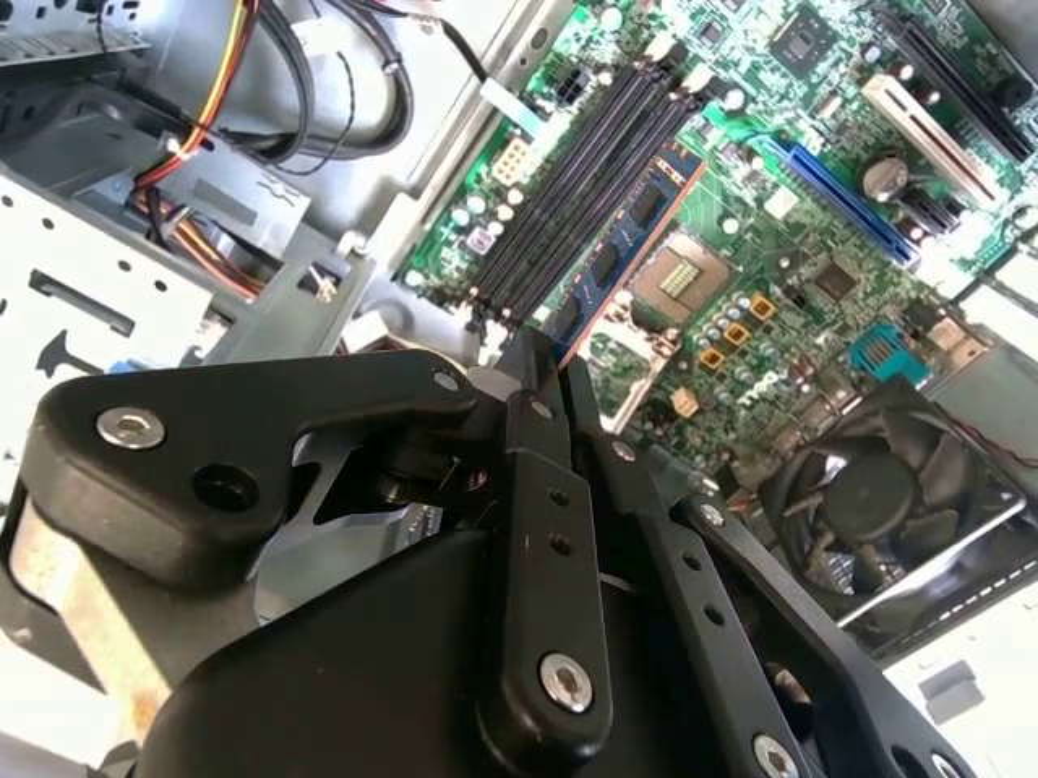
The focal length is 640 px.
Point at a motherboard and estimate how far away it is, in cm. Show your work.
Pixel: (849, 145)
Edge pixels: (548, 54), (983, 348)
Span in pixels = sqrt((983 - 548)**2 + (348 - 54)**2) = 525 px
Actual span ~ 25.3 cm
Depth = focal length * actual span / span in pixels = 640 * 25.3 / 525 = 30.8 cm
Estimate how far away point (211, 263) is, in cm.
31.0
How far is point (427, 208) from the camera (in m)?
0.320
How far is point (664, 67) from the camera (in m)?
0.269
